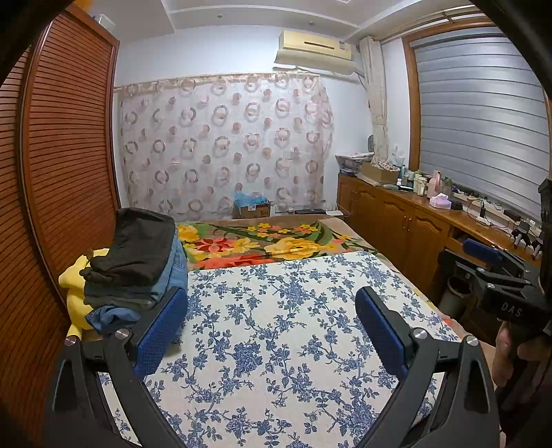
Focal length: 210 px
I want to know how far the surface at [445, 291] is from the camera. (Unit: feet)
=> 3.7
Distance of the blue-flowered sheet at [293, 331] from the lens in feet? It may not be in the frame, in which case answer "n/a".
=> 1.1
